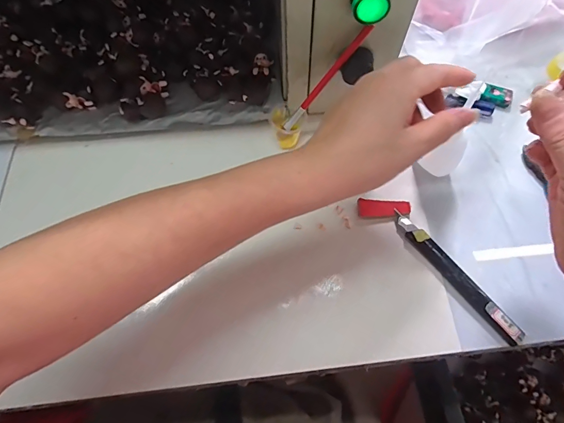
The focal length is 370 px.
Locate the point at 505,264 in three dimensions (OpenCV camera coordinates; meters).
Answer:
(0.201, 0.047, 0.326)

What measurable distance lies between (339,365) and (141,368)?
6.16 inches

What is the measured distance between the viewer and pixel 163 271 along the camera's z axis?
8.22 inches

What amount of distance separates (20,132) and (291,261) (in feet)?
0.968

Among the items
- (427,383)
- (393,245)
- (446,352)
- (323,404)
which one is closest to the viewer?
(446,352)

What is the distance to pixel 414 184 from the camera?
0.359 meters

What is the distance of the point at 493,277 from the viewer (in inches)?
12.76

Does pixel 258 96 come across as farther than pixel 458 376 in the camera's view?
No

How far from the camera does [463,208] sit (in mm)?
353

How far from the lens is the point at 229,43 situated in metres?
0.398

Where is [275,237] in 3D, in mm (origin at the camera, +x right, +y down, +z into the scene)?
(-5, 22, 347)

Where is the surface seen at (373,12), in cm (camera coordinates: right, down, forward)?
(6.9, -14.9, 26.1)

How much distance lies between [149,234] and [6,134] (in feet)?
0.930

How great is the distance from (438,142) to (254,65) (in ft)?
0.707

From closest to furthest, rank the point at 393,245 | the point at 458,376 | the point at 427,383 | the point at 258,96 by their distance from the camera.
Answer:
the point at 393,245 < the point at 258,96 < the point at 427,383 < the point at 458,376

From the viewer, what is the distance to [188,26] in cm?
39.1

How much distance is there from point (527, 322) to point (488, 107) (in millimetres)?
220

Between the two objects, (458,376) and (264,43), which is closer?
(264,43)

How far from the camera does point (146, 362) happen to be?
315 mm

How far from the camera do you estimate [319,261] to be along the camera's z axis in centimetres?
34.3

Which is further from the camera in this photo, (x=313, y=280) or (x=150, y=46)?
(x=150, y=46)

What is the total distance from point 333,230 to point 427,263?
89 millimetres

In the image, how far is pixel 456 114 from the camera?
9.90 inches
